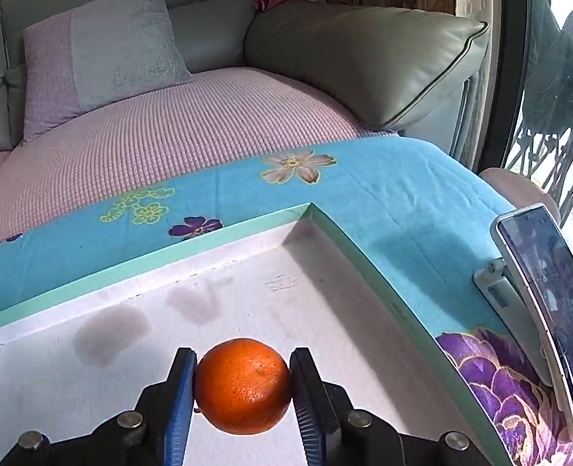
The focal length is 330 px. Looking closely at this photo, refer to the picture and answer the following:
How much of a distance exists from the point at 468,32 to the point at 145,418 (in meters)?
0.635

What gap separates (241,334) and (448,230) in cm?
20.1

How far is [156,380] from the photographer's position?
0.581 feet

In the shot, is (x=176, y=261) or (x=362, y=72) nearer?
(x=176, y=261)

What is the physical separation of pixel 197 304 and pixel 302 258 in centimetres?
8.6

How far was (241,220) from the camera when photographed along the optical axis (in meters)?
0.293

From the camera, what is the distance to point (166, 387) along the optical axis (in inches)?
3.41

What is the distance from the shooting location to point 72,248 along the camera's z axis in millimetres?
275

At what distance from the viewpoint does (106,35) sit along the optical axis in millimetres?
575

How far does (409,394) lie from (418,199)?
195 mm

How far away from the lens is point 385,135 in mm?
471

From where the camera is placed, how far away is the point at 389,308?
0.194 meters

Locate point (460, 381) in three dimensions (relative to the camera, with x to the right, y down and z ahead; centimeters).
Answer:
(9.5, 7.4, 14.6)

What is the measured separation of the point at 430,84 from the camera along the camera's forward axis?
1.440 feet

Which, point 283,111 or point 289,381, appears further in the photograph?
point 283,111

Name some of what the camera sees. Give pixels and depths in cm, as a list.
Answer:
- round orange (243, 390): 9.8 cm
- tray (144, 266): 22.0 cm
- stand (519, 316): 19.8 cm

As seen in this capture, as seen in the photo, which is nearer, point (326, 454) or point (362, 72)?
point (326, 454)

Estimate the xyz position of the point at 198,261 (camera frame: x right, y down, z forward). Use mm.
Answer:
(-65, 21, 240)
